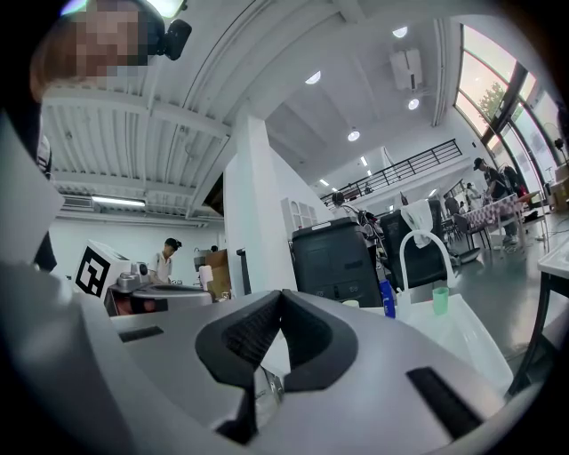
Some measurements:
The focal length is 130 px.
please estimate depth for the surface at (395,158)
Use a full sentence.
The surface at (395,158) has a depth from the camera of 441.1 centimetres.
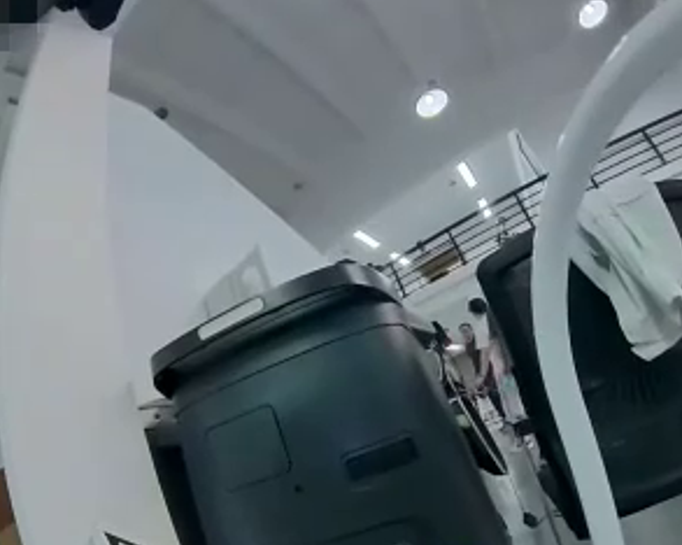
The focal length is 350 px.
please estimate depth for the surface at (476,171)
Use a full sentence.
The surface at (476,171) has a depth from the camera of 624.1 centimetres.
